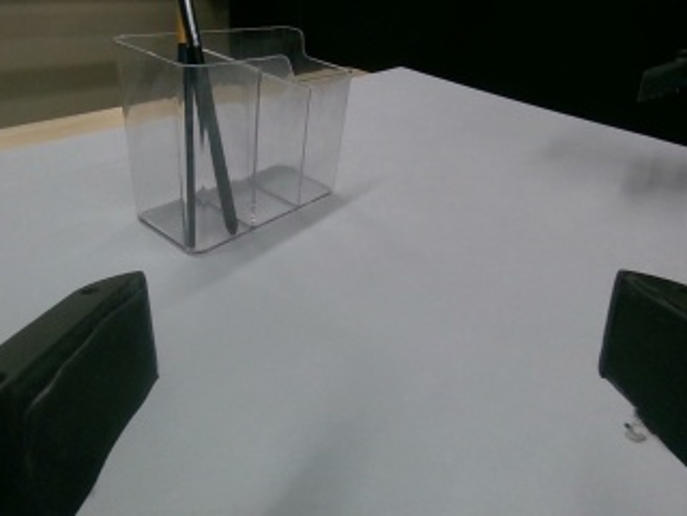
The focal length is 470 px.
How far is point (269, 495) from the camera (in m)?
0.15
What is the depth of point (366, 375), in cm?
20.1
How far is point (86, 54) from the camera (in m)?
1.45
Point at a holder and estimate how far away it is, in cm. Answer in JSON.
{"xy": [235, 119], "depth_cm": 23.1}
